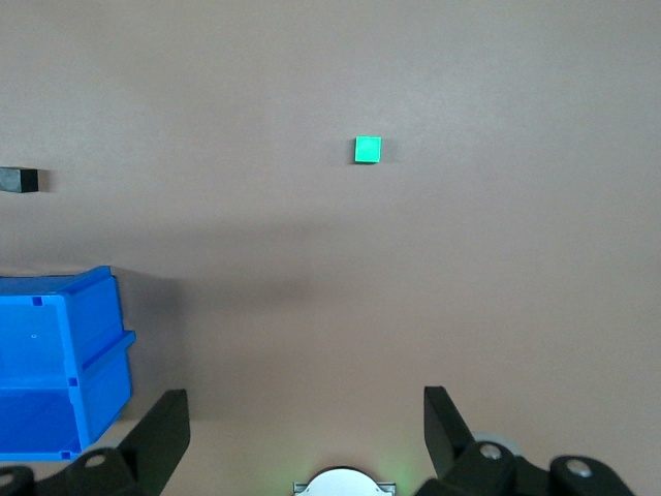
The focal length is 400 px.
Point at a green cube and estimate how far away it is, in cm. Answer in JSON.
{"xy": [369, 150], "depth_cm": 57.7}
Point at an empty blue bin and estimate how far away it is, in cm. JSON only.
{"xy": [98, 352], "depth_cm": 60.0}
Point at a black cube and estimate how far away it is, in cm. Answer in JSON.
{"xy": [19, 181], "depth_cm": 59.5}
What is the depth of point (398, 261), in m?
0.633
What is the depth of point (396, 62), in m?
0.566
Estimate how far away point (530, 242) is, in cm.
61.4
